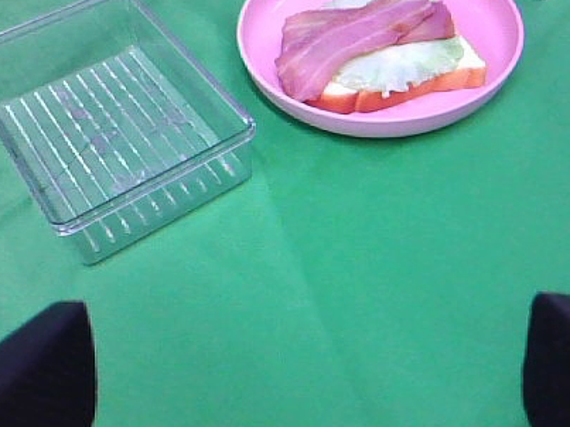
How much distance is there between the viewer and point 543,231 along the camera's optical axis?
425mm

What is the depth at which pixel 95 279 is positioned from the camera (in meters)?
0.424

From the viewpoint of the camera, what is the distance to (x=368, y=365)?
1.252 ft

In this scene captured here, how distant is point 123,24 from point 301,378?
0.310 meters

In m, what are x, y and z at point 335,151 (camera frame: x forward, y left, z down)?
(0.473, -0.035, -0.042)

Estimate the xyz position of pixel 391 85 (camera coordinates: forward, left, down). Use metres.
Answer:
(0.476, -0.073, -0.089)

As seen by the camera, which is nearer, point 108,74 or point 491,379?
point 491,379

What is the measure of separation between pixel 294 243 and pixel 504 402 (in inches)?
5.80

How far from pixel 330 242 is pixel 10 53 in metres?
0.268

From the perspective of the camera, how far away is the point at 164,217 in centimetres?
43.9

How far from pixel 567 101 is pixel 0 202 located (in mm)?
394

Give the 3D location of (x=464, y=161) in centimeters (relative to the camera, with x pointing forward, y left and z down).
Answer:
(46.1, -12.0, -3.4)

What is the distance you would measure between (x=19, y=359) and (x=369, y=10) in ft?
1.505

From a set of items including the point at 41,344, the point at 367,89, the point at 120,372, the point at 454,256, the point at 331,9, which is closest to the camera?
the point at 41,344

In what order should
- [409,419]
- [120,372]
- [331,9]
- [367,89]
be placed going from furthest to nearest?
1. [331,9]
2. [367,89]
3. [120,372]
4. [409,419]

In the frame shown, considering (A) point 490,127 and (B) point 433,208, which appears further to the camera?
(A) point 490,127

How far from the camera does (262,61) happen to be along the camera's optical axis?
1.686ft

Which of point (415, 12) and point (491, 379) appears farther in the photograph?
point (415, 12)

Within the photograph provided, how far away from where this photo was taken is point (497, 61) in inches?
19.41

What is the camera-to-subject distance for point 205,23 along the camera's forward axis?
565 millimetres

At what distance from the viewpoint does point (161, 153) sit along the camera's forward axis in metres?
0.480

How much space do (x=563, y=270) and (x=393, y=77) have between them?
0.558 feet

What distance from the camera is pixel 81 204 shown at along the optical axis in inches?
18.04
